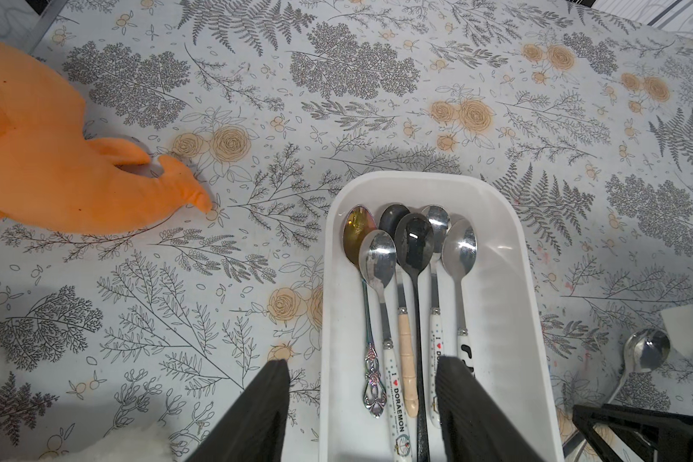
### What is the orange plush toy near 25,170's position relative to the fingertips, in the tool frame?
The move is 9.2 in left, 0.6 in up and 5.2 in forward.

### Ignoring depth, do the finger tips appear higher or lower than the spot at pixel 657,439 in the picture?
The finger tips are higher in the picture.

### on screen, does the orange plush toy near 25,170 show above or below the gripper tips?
The orange plush toy near 25,170 appears above the gripper tips in the frame.

